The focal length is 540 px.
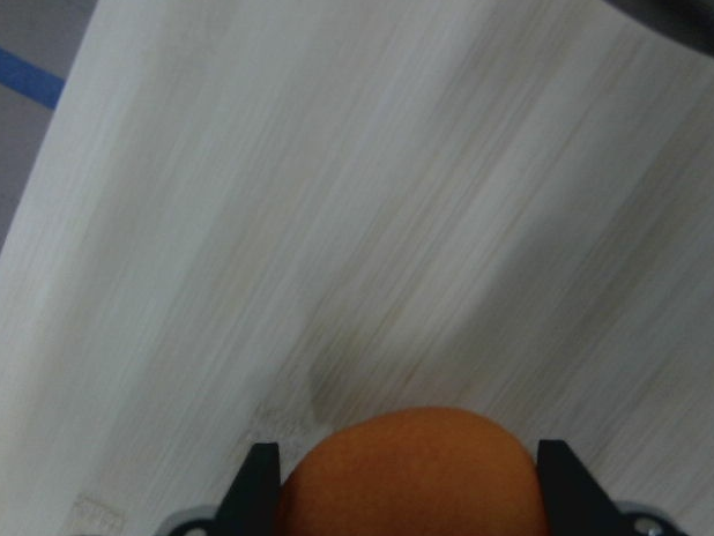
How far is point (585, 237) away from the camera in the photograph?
140mm

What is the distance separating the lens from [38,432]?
0.550 ft

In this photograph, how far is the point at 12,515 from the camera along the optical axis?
17.7cm

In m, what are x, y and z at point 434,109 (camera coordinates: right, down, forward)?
(0.020, -0.040, 0.135)

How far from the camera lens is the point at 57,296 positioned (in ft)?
0.510

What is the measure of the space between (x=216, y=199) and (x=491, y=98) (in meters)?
0.076

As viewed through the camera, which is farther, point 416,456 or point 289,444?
point 289,444

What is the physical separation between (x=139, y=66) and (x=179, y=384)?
8.9 cm

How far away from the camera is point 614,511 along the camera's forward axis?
111 millimetres

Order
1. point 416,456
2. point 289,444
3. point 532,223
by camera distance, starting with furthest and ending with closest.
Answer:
1. point 289,444
2. point 532,223
3. point 416,456

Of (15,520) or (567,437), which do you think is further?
(15,520)

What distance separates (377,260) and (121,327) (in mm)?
77

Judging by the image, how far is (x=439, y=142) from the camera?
13.7 centimetres

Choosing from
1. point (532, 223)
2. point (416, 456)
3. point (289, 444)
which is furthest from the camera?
point (289, 444)

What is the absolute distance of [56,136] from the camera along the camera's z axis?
0.145 metres

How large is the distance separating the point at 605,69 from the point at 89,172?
13.5 centimetres

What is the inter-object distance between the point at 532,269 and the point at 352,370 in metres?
0.057

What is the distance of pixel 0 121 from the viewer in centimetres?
15.7

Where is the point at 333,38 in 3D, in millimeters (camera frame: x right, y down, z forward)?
(-6, -56, 132)

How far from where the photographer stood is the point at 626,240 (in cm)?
14.0

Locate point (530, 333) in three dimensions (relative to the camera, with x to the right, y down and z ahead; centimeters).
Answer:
(4.8, 1.8, 14.8)

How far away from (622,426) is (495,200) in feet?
0.252
